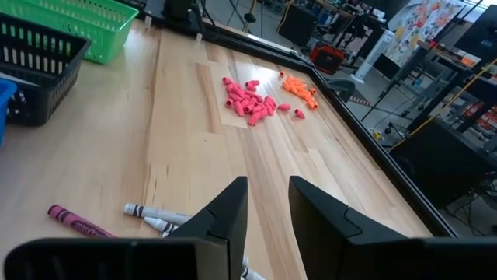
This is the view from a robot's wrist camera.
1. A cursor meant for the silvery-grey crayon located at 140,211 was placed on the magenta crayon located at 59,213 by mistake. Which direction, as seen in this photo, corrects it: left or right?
Right.
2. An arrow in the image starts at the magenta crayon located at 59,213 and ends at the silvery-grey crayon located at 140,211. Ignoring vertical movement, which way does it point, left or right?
Right.
